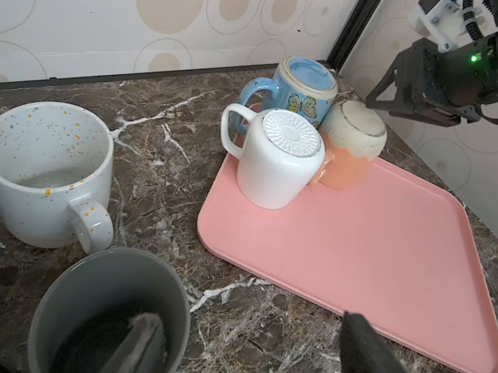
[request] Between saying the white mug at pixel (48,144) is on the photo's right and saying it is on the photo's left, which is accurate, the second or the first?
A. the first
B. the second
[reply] B.
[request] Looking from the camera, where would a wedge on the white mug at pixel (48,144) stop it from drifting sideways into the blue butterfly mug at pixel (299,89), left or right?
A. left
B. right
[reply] B.
